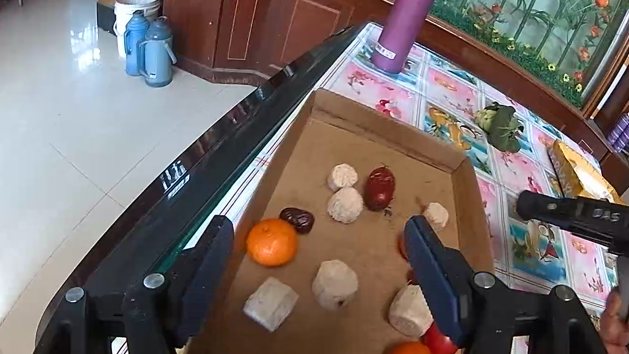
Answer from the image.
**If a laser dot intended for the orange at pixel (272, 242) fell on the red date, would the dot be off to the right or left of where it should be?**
Right

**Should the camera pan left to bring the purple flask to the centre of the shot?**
No

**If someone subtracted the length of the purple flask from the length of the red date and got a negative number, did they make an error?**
No

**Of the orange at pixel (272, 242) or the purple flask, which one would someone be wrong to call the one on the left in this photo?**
The purple flask

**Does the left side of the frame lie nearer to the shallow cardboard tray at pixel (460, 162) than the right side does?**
No

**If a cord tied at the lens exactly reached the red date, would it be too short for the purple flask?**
Yes

